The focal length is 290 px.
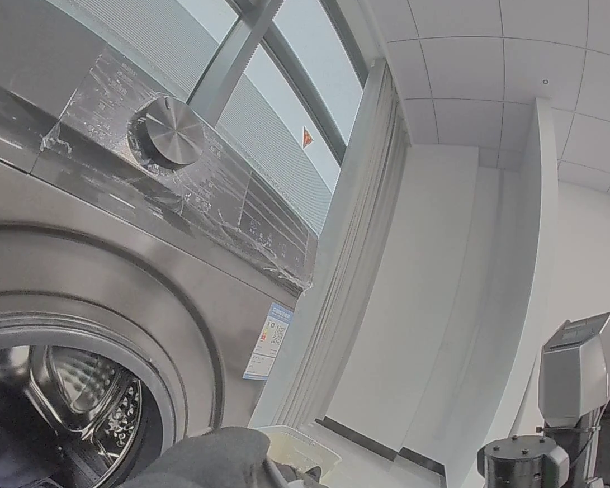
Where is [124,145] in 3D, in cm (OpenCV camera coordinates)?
(-12.6, -7.8, 18.5)

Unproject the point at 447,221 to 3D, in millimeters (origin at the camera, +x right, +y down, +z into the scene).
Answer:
(1282, -232, 2625)

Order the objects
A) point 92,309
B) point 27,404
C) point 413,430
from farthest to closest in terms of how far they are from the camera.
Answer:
point 413,430, point 27,404, point 92,309

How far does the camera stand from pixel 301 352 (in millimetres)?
1588

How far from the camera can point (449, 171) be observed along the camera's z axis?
279.0cm

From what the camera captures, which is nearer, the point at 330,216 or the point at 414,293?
the point at 330,216

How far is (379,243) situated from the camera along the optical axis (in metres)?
2.548

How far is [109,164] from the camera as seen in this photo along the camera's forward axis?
0.587 ft

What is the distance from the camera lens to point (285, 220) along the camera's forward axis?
1.262 ft

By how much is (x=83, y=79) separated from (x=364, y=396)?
2.600 meters

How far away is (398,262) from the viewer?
103.41 inches

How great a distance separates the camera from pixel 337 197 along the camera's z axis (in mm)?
1900

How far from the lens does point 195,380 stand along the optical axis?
291 millimetres

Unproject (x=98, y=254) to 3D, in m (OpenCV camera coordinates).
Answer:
(-0.158, 0.003, 0.188)

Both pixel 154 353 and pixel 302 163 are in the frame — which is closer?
pixel 154 353

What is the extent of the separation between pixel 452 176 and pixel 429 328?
1434 mm

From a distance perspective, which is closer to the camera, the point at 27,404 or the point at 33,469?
the point at 33,469

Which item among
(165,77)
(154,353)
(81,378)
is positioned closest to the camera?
(154,353)

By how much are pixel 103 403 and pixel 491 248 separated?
2.944m

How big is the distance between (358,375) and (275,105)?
2.106m

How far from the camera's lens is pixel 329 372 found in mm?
2100

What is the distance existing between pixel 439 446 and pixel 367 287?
1.467 m

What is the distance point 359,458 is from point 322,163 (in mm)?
2118
